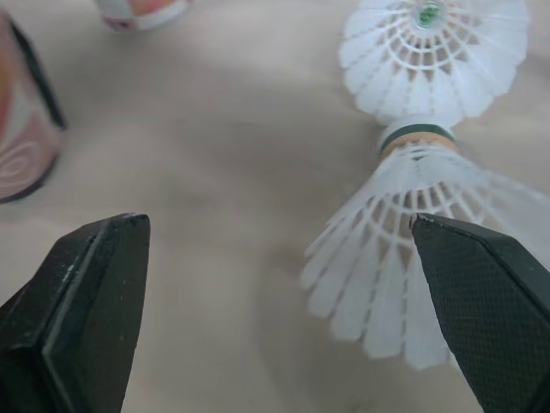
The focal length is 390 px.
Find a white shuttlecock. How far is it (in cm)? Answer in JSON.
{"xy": [435, 45], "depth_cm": 16.0}
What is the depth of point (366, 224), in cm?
13.3
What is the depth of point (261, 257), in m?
0.130
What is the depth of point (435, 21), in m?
0.158
